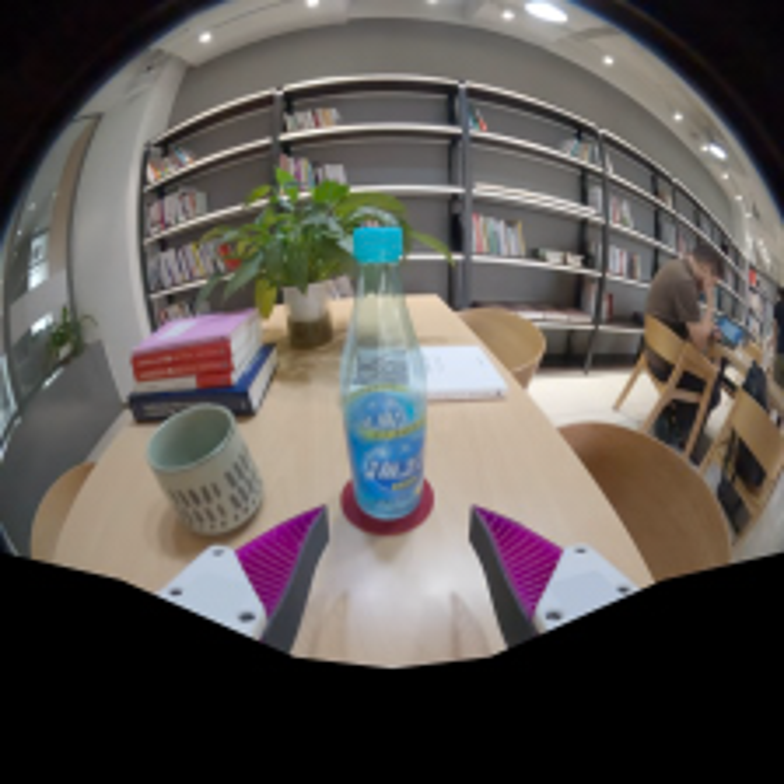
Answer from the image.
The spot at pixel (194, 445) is 5.2 centimetres above the tabletop.
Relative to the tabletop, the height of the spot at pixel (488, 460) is 0.0 centimetres.
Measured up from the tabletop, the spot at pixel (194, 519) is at 3.7 centimetres.
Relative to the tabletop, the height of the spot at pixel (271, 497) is 0.0 centimetres.
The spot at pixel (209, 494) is 6.0 centimetres above the tabletop.
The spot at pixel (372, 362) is 15.2 centimetres above the tabletop.
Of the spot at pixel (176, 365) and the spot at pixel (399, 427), the spot at pixel (176, 365) is lower.
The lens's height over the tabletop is 22.8 centimetres.
